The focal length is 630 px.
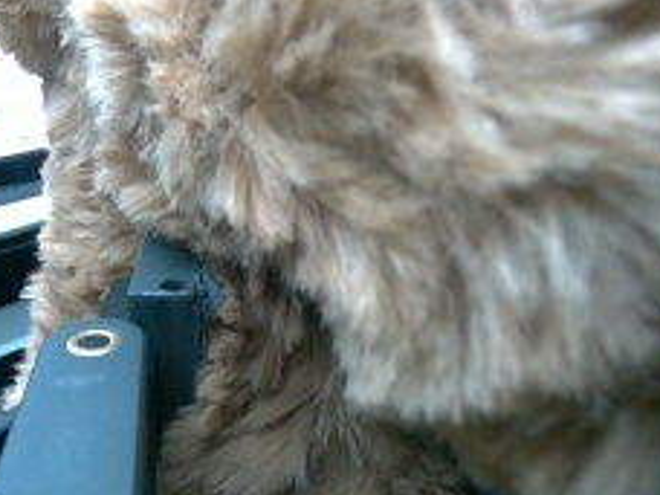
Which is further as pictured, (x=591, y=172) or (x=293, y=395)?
(x=293, y=395)

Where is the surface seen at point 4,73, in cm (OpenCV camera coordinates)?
(-97.1, -52.1, 178.0)

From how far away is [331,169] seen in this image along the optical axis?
66 mm

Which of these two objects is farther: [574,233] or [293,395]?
[293,395]

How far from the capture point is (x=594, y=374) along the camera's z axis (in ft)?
0.19

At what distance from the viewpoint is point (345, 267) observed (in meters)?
0.07

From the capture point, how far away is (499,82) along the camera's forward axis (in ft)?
0.19

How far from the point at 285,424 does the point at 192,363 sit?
0.01m

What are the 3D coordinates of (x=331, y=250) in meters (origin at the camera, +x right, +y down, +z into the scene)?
(0.000, 0.000, 0.066)

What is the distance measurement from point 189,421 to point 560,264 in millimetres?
51

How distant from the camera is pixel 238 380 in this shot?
0.272 feet

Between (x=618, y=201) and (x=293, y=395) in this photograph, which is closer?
(x=618, y=201)

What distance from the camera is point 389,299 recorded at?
0.06m

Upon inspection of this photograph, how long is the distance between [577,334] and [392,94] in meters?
0.03

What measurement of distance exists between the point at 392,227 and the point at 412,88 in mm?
13

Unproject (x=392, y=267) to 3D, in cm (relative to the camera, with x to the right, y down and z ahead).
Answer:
(0.6, 0.2, 6.4)

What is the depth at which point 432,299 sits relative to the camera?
62 millimetres

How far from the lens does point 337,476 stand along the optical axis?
0.08 m

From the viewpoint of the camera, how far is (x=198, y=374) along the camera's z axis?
82 mm

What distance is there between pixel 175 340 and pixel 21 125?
2022 mm
